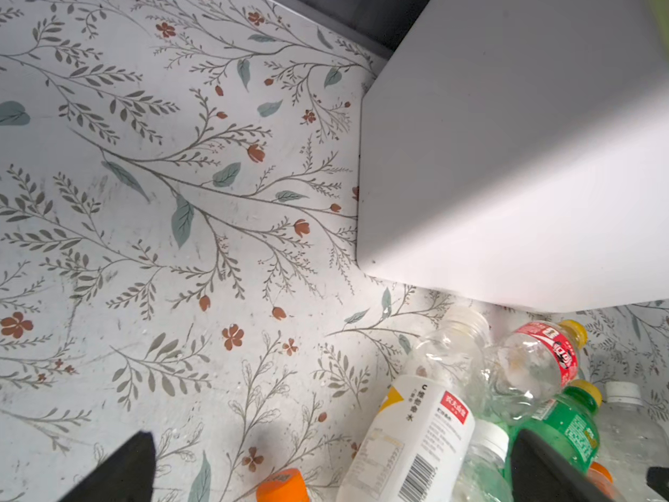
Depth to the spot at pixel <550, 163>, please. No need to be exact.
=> The spot at pixel <550, 163> sits about 7 inches away.
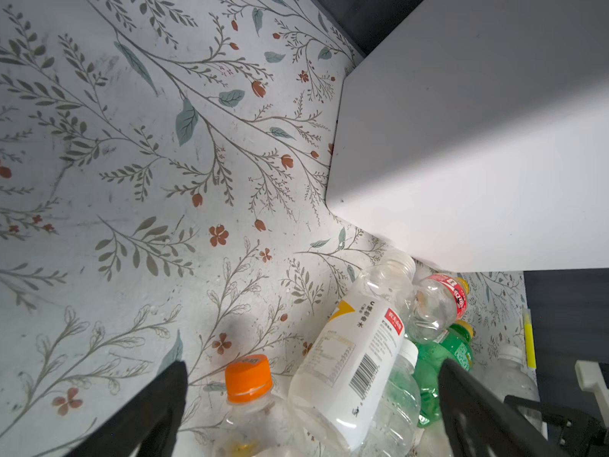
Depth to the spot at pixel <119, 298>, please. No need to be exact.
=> The spot at pixel <119, 298> sits about 7 inches away.
